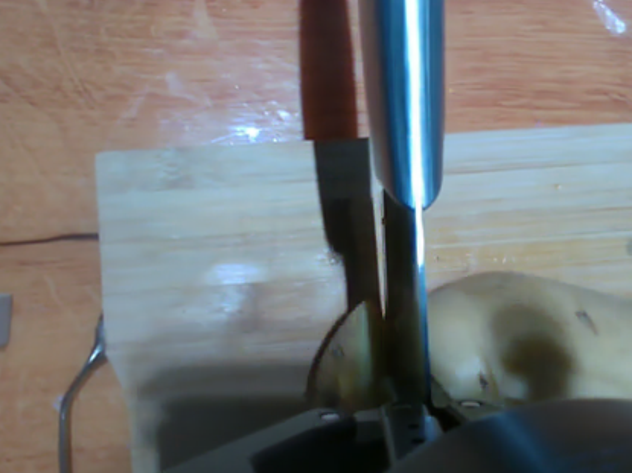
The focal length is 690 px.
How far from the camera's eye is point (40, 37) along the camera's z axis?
27.7cm

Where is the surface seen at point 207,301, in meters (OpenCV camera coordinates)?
(-0.041, 0.025, 0.262)

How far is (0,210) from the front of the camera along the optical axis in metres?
0.269

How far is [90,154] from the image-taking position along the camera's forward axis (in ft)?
0.906

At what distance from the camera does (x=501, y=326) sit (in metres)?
0.236

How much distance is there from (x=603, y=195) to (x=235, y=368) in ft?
0.542

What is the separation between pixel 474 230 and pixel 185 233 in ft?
0.377

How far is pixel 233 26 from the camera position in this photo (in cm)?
28.8

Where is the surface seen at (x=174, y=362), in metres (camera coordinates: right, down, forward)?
(-0.053, 0.048, 0.258)

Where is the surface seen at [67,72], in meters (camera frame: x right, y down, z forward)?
(-0.101, -0.067, 0.277)

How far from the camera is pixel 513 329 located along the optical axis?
23.5 centimetres

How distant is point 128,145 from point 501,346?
16.3cm

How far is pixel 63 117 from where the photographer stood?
0.276 m

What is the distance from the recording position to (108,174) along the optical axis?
26.0 cm

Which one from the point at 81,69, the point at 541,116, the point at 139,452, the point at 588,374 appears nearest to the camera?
the point at 588,374

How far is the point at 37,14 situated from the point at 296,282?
0.151 meters

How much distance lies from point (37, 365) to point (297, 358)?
10.2cm

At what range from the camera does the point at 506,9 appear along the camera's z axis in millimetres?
305

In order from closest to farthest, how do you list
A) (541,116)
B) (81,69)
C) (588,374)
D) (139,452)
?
(588,374), (139,452), (81,69), (541,116)

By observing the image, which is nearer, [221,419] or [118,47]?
[221,419]

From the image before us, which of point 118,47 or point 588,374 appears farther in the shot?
point 118,47

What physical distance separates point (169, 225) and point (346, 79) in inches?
3.85

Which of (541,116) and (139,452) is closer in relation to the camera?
(139,452)
